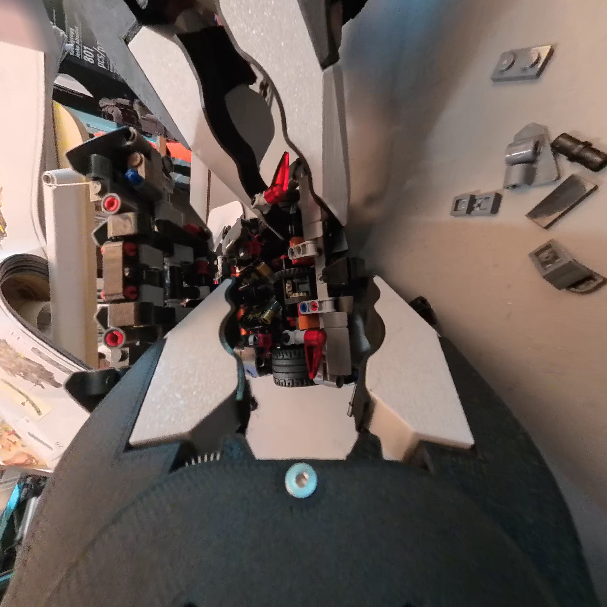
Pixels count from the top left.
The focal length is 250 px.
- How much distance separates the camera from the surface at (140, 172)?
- Estimated at 99mm.
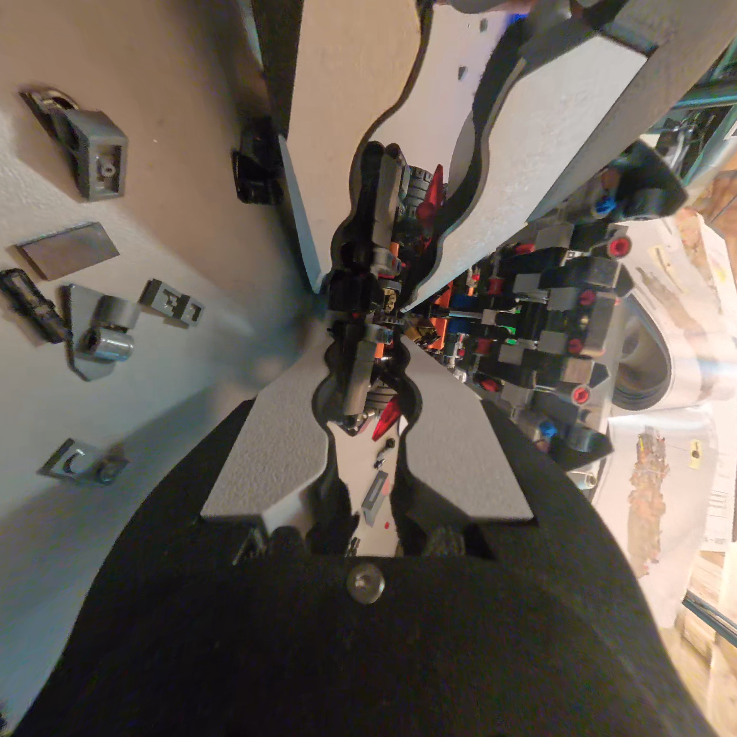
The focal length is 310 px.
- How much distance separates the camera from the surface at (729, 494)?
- Estimated at 392mm.
